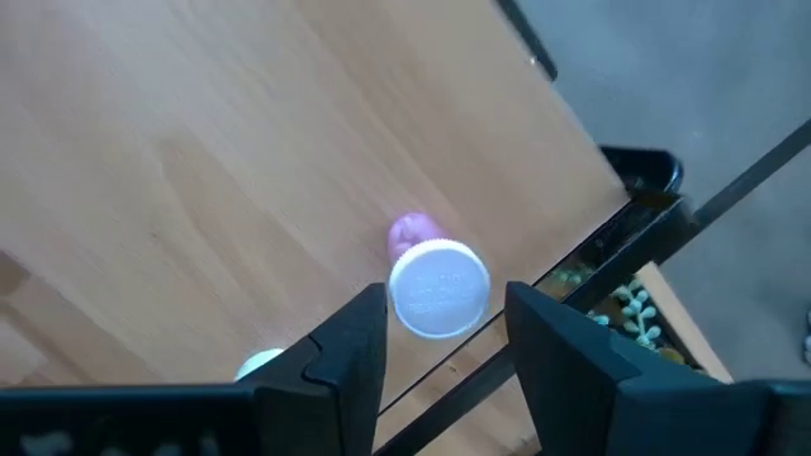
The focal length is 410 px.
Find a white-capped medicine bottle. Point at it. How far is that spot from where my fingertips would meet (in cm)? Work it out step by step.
Where the fingertips would meet: pixel (455, 298), depth ≈ 10.9 cm
White-capped medicine bottle: pixel (439, 290), depth ≈ 10.4 cm
Forward = object depth - fingertip depth = 10.4 - 10.9 = -0.5 cm
Right of the fingertips ≈ -0.5 cm
Down from the fingertips ≈ -0.3 cm
Distance = √(forward² + right² + down²) = √((-0.5)² + (-0.5)² + (-0.3)²) = 0.8 cm
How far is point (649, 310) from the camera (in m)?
0.30
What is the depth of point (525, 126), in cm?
16.2
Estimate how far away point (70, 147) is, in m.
0.14
